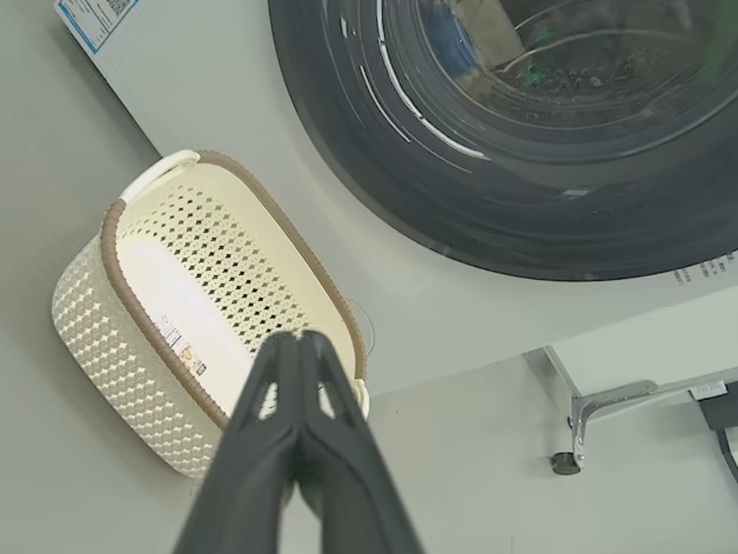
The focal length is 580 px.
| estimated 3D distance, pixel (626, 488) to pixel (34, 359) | 162.5 centimetres |
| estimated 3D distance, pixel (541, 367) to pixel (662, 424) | 115.1 centimetres |
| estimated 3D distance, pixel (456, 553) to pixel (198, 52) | 76.4 centimetres |
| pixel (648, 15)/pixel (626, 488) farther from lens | pixel (626, 488) |
